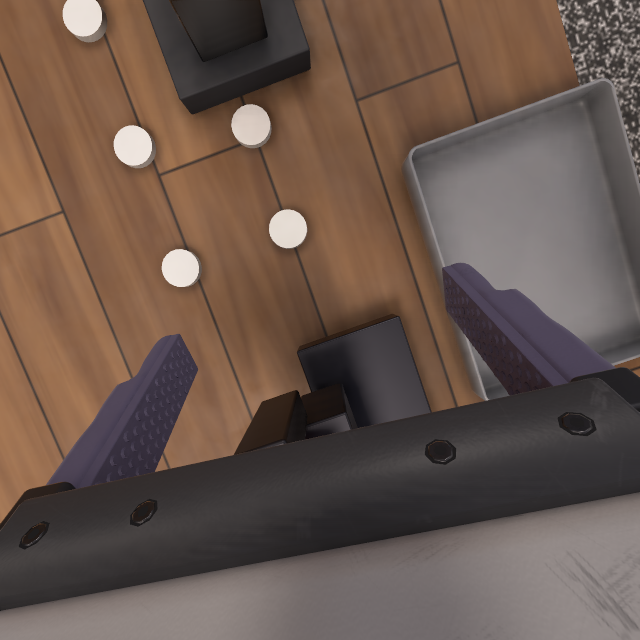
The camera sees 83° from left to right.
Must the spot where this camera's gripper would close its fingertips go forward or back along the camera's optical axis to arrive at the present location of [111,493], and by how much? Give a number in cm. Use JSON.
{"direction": "back", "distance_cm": 8.6}

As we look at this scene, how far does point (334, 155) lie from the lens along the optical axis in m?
0.343

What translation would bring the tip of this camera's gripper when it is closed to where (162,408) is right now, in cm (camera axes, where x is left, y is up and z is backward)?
(5.2, -3.1, 2.6)

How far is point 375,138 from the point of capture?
1.118ft

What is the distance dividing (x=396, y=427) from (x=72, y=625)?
0.053 m

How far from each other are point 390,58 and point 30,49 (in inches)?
13.19

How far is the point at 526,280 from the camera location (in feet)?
1.142

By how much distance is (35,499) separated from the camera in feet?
0.232

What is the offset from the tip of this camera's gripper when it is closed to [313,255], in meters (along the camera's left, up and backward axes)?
(0.003, 0.063, -0.199)

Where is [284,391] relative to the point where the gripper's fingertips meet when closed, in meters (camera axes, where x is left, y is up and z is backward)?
(0.033, -0.072, -0.213)

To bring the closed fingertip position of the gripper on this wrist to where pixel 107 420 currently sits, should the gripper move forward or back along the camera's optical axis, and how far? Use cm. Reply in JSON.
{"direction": "back", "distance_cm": 4.3}

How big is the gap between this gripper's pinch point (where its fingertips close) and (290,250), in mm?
212

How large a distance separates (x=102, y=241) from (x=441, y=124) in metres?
0.344

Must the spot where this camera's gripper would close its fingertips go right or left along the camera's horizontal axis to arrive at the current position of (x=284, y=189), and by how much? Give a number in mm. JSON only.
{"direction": "left", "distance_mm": 31}

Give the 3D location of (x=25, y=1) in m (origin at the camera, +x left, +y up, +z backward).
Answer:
(0.271, 0.293, -0.333)

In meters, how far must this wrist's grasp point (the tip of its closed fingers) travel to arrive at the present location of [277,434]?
0.076

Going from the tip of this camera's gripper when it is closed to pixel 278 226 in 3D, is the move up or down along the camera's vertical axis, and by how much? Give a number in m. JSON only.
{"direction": "up", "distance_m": 0.089}

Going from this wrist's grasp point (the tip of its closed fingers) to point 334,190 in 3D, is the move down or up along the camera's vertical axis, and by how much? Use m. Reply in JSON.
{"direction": "up", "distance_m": 0.124}

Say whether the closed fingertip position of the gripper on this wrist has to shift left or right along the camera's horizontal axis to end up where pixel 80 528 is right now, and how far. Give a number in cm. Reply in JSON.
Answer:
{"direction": "left", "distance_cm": 3.8}

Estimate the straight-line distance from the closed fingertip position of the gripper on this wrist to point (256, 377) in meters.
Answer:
0.228
